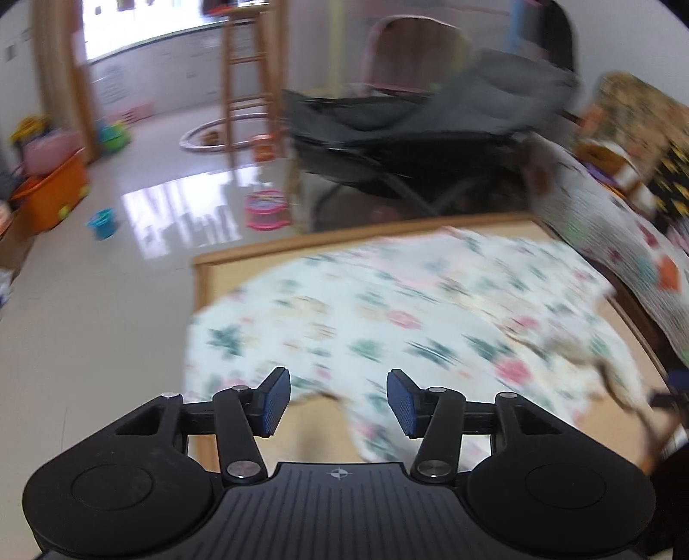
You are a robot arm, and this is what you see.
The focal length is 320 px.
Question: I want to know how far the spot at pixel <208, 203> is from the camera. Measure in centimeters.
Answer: 136.1 cm.

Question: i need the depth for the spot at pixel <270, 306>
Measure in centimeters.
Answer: 29.2 cm.

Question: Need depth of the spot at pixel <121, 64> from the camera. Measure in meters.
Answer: 2.337 m.

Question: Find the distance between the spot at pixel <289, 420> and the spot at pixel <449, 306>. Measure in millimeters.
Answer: 180 mm.

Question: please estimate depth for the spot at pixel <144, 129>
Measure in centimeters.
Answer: 245.9 cm.

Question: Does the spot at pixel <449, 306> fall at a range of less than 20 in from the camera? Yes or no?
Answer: Yes.

